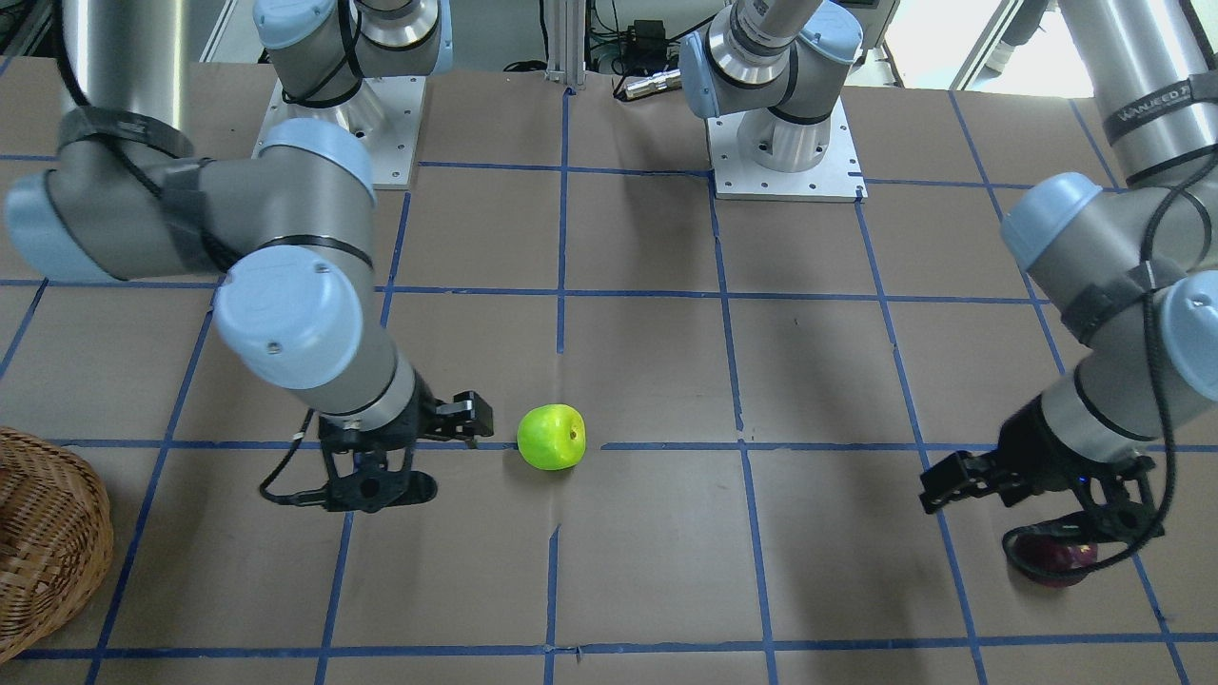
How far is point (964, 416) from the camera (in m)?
0.902
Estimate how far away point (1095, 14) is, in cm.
54.8
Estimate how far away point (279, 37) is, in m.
0.894
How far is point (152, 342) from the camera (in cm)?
90.0
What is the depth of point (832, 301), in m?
0.986
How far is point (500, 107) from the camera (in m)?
1.158
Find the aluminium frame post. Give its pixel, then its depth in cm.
(566, 64), 116.0 cm
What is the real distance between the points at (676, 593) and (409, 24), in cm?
80.4
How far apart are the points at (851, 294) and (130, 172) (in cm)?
87.5
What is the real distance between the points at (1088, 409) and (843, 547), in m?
0.378
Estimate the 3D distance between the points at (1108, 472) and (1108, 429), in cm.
5.4
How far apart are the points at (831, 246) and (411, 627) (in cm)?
79.5
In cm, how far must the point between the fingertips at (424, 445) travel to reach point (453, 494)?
15.7
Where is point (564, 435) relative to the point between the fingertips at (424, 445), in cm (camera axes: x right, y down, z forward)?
13.5, 0.4, 11.1
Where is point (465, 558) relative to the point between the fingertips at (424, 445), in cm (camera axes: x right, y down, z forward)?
2.0, 14.7, 9.9
